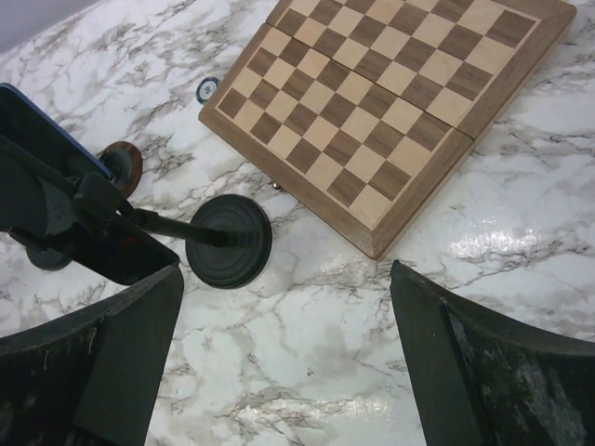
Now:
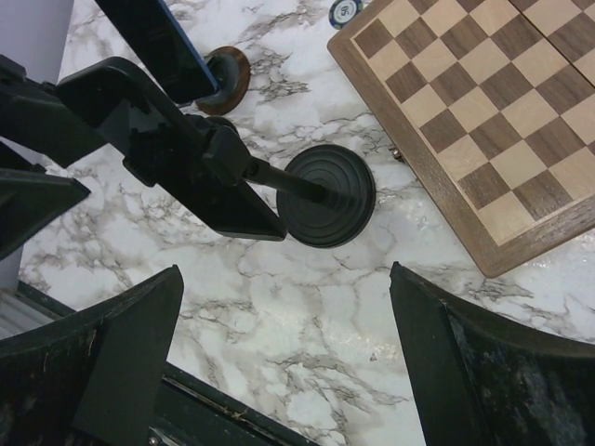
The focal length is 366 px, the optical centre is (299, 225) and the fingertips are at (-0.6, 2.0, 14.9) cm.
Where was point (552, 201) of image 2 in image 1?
[397, 182]
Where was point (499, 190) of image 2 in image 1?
[359, 187]
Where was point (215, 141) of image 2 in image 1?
[83, 184]
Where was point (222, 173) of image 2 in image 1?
[95, 209]
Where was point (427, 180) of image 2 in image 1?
[304, 198]
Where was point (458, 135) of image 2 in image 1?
[316, 155]
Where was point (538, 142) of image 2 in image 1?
[373, 142]
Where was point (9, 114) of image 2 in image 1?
out of view
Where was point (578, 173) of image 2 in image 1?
[408, 155]
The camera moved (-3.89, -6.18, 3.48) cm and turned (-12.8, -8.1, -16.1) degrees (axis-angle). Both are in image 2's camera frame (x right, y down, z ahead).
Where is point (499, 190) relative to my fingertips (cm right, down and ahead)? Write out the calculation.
Match in image 1: (359, 187)
Lens distortion: small
Without the rotation = (359, 187) rotated by (12.8, 8.1, 16.1) degrees = (438, 127)
Parallax in y = 127 − 190 = -63 px
Pixels from centre = 127 − 225 = -98 px
Depth = (focal length × move down − pixels from centre × move ahead) / parallax = (366 × (-6.18) − (-98) × 3.48) / (-63) = (-2261.88 − (-341.04)) / (-63) = -1920.84 / (-63) = 30.5 cm
Right of the camera = (x − centre x) × depth / focal length = (499 − 299) × 30.5 / 366 = 16.7 cm
Down from the camera = (y − centre y) × depth / focal length = (190 − 225) × 30.5 / 366 = -2.9 cm
Offset = (right, down, depth) − fingertips = (16.7, -2.9, 30.5) − (-0.6, 2.0, 14.9) = (17.3, -4.9, 15.6) cm
Between the fingers? no
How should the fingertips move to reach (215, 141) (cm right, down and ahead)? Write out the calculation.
Match in image 1: (83, 184)
Lens distortion: small
Without the rotation = (83, 184) rotated by (12.8, 8.1, 16.1) degrees = (166, 52)
Parallax in y = 52 − 141 = -89 px
Pixels from centre = 52 − 225 = -173 px
Depth = (focal length × move down − pixels from centre × move ahead) / parallax = (366 × (-6.18) − (-173) × 3.48) / (-89) = (-2261.88 − (-602.04)) / (-89) = -1659.84 / (-89) = 18.6 cm
Right of the camera = (x − centre x) × depth / focal length = (215 − 299) × 18.6 / 366 = -4.3 cm
Down from the camera = (y − centre y) × depth / focal length = (141 − 225) × 18.6 / 366 = -4.3 cm
Offset = (right, down, depth) − fingertips = (-4.3, -4.3, 18.6) − (-0.6, 2.0, 14.9) = (-3.7, -6.3, 3.7) cm
Between the fingers? no
